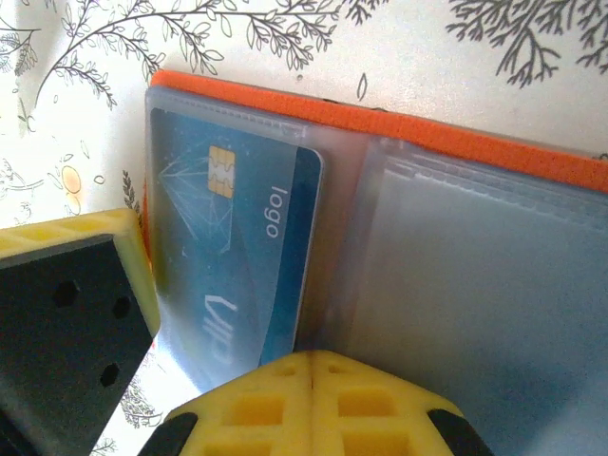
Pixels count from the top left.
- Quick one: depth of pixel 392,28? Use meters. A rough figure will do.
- about 0.07 m
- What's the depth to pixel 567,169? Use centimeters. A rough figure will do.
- about 6 cm
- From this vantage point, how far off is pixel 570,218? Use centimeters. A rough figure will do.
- about 6 cm
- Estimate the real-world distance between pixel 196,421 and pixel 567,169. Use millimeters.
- about 74 mm
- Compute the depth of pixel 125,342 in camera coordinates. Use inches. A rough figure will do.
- about 4 in
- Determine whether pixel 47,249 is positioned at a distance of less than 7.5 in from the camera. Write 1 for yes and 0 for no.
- 1
